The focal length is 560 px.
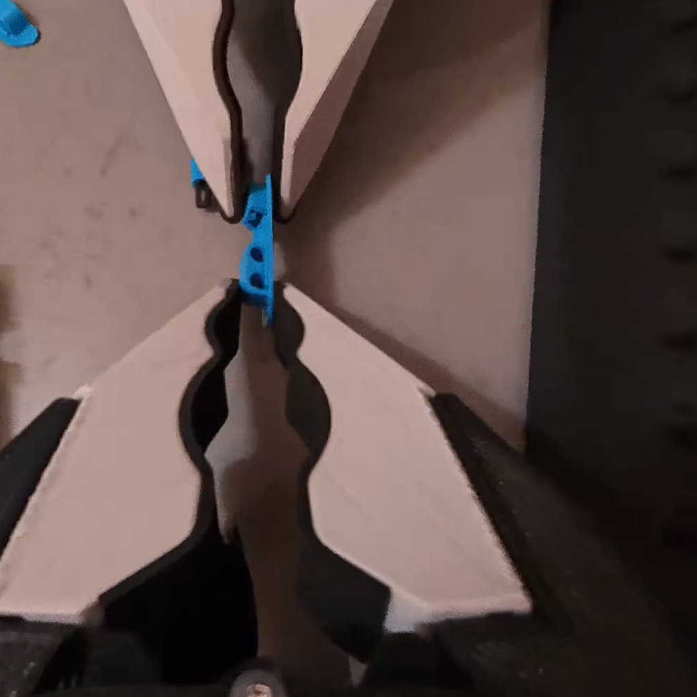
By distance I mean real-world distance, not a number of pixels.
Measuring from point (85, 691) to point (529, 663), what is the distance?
0.147 feet

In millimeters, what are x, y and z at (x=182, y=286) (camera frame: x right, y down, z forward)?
(-49, -18, 158)

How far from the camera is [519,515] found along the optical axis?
0.079m

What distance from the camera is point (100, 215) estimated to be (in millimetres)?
162

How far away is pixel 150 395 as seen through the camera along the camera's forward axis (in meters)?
0.090

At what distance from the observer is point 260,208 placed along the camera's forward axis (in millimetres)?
142

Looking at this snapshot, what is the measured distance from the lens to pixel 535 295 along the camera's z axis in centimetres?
15.7

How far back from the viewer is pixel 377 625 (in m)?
0.071

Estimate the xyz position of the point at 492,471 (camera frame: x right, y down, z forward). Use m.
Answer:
(0.020, 0.018, 0.085)

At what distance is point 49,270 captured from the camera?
0.515ft

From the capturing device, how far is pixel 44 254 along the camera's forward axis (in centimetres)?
15.8

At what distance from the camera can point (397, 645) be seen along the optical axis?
0.062 meters

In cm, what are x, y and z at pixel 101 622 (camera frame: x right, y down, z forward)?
(-2.8, 3.1, 5.9)
